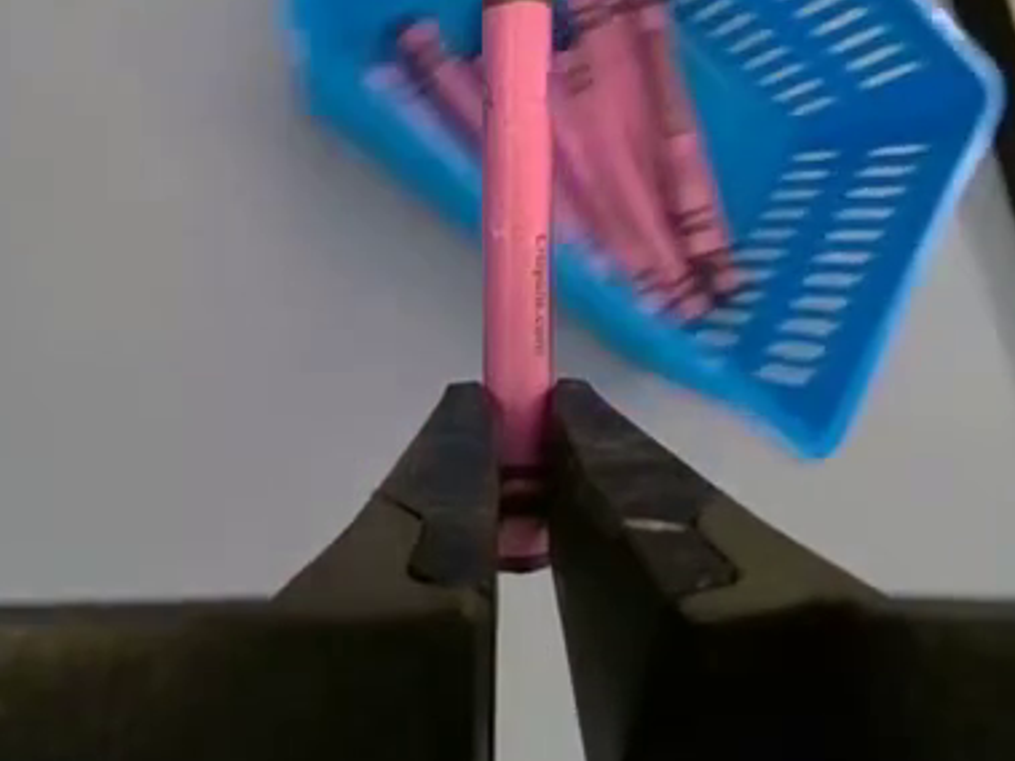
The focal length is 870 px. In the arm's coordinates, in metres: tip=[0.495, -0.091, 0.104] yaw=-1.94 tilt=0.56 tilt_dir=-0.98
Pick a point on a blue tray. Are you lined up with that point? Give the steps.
Blue tray: at (842, 164)
Going straight down, the gripper lands at: (332, 410)
Error right in the picture ≈ 0.139 m
Error up in the picture ≈ 0.068 m
Picture right, in the arm's axes = (cos(yaw), sin(yaw)) = (cos(-1.94), sin(-1.94)) = (-0.361, -0.933)
Picture up, in the arm's axes = (-sin(yaw), cos(yaw)) = (0.933, -0.361)
Move = error right * picture right + error up * picture up = 0.139 * (-0.361, -0.933) + 0.068 * (0.933, -0.361) = (0.013, -0.154) m
Target = tip + move = (0.495, -0.091) + (0.013, -0.154) = (0.508, -0.245) m
Distance to move = sqrt(0.013^2 + (-0.154)^2) = 0.155 m
Lined up (within 0.02 m)? 0.155 >= 0.02, so no
